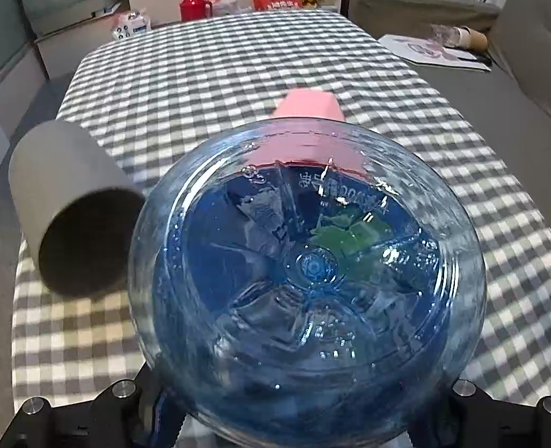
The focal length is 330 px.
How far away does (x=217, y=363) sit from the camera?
67mm

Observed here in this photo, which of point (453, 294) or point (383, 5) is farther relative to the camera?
point (383, 5)

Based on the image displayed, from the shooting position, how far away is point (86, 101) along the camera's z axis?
0.30 meters

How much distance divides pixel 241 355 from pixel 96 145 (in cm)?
16.8

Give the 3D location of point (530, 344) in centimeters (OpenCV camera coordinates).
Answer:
(15.6, 7.2, 14.8)

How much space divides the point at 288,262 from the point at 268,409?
0.04 metres

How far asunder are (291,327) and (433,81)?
847mm

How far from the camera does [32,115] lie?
49.34 inches

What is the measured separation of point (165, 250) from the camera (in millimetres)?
77

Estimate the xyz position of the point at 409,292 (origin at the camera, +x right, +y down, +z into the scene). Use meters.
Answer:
(0.032, 0.016, 0.073)

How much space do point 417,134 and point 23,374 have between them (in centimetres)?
33.5

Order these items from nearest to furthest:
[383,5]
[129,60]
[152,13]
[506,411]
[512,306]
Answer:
[506,411], [512,306], [129,60], [383,5], [152,13]

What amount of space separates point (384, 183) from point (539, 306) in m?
0.17

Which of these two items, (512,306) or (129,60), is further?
(129,60)

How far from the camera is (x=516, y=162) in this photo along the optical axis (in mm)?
552

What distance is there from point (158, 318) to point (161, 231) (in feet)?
0.07

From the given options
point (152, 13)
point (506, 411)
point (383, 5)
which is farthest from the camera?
point (152, 13)

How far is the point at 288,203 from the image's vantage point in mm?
84

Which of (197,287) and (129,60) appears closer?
(197,287)

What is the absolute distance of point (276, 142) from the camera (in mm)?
94

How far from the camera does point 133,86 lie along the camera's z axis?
307 millimetres

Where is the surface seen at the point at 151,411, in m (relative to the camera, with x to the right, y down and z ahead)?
(-0.033, 0.048, 0.072)

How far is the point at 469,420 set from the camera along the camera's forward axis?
0.06 meters
